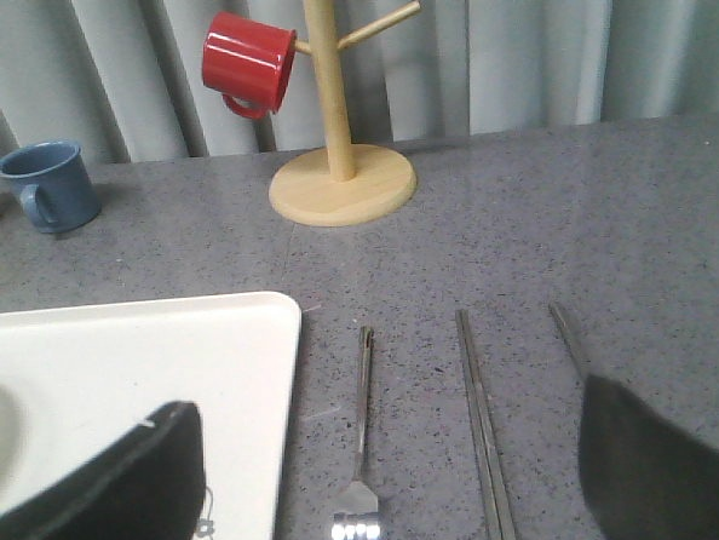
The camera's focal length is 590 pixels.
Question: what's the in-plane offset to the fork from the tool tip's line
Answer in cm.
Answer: Left: 1.9 cm / down: 16.7 cm.

